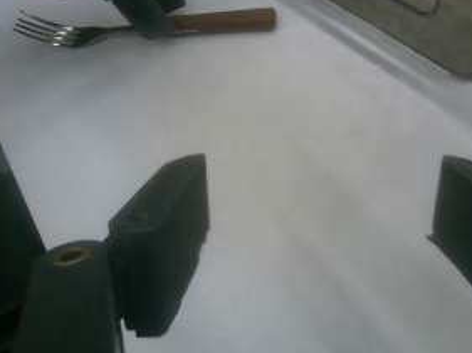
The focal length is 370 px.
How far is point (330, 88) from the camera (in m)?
0.233
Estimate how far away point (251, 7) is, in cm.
28.5
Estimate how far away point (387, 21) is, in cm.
23.9
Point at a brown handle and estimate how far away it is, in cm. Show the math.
Location: (256, 19)
Opposite edges: (177, 24), (274, 19)
Size in pixels = sqrt((274 - 177)**2 + (24 - 19)**2) = 97 px
True size ~ 7.4 cm
Distance from the camera = focal length * true size / size in pixels = 370 * 7.4 / 97 = 28.2 cm
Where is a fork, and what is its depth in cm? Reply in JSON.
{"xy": [62, 36], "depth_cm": 29.4}
